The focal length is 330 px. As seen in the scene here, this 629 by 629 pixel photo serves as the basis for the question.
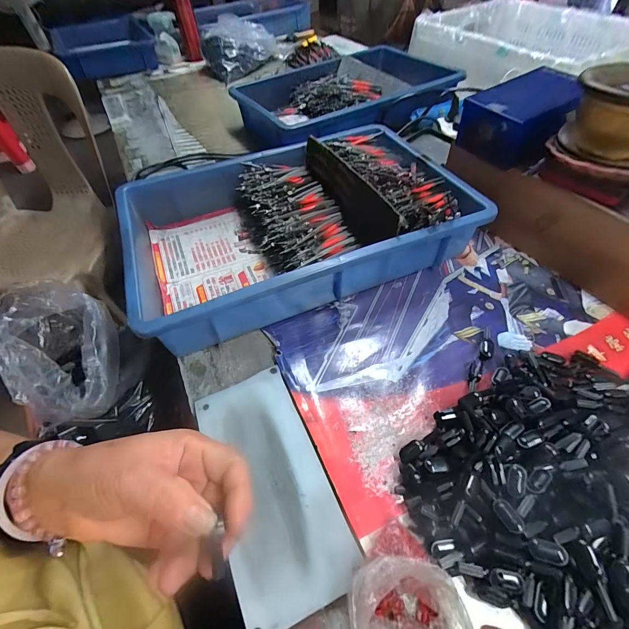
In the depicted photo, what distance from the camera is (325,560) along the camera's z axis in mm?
255

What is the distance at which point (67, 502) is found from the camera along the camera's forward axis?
0.667 ft

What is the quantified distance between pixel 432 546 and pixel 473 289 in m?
0.297

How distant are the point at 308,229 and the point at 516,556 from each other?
1.215ft

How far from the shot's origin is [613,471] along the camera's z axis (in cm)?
26.4

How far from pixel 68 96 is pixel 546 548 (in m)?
1.294

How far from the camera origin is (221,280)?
0.461 m

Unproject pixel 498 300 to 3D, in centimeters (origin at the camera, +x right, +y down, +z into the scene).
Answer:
(23.1, -1.7, 41.9)

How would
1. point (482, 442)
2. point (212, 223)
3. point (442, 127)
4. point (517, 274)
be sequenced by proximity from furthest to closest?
point (442, 127)
point (212, 223)
point (517, 274)
point (482, 442)

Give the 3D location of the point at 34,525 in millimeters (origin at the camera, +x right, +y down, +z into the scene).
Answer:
(-188, 142, 225)

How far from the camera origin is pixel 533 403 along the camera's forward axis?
0.308 metres

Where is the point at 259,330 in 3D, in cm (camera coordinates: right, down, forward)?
(-6.7, 2.0, 40.7)

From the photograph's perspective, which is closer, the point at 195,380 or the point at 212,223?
the point at 195,380

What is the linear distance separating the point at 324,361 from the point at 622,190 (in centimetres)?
36.4

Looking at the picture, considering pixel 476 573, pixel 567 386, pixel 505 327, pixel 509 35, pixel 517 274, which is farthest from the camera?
pixel 509 35

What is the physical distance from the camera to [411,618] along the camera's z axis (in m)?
0.234

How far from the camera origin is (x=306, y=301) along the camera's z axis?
396 mm

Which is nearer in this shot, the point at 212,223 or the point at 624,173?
the point at 624,173

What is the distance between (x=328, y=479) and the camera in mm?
294

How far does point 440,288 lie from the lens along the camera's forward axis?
0.435m

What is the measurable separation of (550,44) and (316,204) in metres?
1.058

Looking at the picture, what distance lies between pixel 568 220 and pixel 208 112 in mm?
922

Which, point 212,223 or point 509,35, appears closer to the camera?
point 212,223
